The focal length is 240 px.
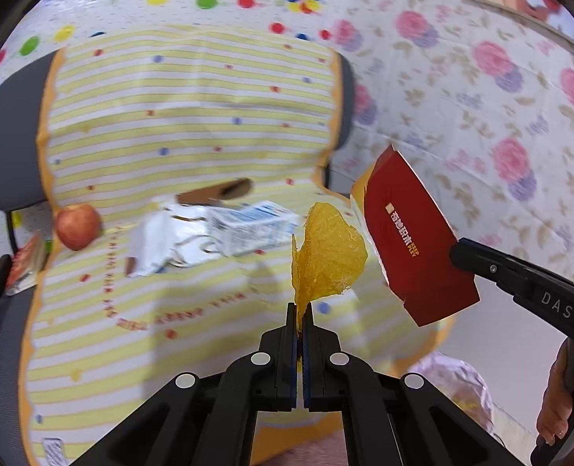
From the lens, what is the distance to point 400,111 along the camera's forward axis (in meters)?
0.575

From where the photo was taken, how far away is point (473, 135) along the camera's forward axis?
43.7 cm

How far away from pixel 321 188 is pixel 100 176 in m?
0.458

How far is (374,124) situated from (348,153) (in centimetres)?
13.9

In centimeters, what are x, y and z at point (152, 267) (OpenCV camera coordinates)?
(-15.1, 3.6, 23.9)

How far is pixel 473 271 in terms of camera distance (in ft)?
0.412

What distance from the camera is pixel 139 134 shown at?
0.298m

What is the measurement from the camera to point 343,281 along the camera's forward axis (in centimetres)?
10.7

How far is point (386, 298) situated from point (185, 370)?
22.7cm

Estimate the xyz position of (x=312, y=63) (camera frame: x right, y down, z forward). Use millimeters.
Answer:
(50, -363, 417)

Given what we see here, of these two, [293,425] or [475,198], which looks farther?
[475,198]

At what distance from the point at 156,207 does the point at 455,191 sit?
2.268ft

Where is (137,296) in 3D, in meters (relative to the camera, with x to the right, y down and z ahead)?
(-0.155, 0.062, 0.207)

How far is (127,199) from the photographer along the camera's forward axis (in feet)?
1.101

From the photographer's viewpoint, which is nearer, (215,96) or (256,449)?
(256,449)

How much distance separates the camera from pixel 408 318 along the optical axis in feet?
0.776

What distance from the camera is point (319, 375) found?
0.069 metres

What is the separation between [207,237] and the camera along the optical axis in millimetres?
296

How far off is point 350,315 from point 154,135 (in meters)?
0.373

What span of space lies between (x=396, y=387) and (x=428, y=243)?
0.134 metres

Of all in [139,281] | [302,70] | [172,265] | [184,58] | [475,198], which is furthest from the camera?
[475,198]

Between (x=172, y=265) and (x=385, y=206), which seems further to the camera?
(x=172, y=265)

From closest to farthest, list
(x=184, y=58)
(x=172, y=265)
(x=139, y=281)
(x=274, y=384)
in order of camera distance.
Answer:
(x=274, y=384)
(x=139, y=281)
(x=172, y=265)
(x=184, y=58)
